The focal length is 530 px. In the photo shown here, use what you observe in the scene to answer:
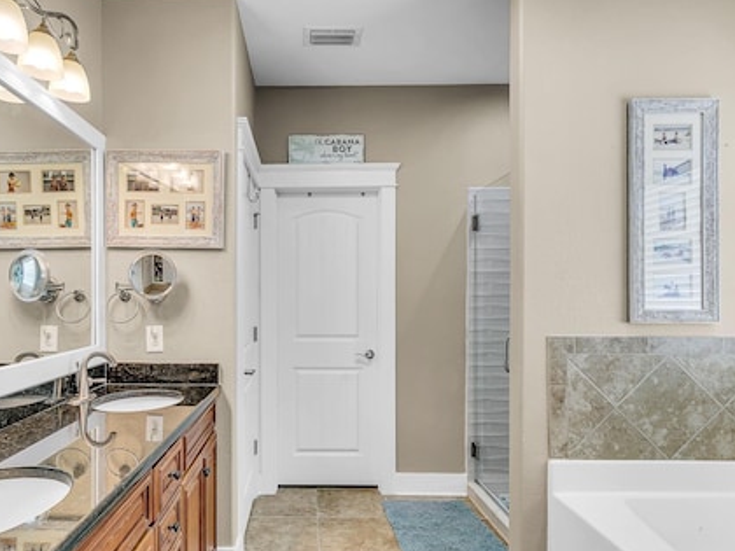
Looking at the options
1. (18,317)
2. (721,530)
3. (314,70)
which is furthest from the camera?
(314,70)

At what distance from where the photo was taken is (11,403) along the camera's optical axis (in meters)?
1.56

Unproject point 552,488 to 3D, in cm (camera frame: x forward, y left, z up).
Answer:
(218, -73, -86)

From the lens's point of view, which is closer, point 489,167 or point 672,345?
point 672,345

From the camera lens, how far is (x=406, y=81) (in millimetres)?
3562

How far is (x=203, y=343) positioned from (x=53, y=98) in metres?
1.17

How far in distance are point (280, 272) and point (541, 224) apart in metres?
1.79

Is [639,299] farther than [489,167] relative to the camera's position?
No

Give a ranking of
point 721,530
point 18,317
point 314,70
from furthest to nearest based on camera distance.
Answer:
point 314,70 → point 721,530 → point 18,317

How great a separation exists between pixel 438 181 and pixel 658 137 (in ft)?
4.87

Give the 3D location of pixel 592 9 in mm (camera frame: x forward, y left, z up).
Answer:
(2323, -895, 1076)

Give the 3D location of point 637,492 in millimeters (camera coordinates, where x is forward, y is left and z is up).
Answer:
(2208, -1059, -869)

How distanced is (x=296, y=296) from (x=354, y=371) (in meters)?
0.64

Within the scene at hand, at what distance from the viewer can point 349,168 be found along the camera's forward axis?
348cm

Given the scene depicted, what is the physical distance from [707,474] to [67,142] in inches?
114

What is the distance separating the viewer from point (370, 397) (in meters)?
3.51

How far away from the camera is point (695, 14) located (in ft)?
7.81

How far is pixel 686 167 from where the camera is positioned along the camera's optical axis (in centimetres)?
230

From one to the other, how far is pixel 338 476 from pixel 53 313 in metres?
2.22

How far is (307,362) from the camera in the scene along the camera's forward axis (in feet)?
11.4

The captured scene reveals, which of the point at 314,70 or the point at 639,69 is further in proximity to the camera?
the point at 314,70

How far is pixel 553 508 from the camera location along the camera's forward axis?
2.17m

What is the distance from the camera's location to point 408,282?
354 centimetres
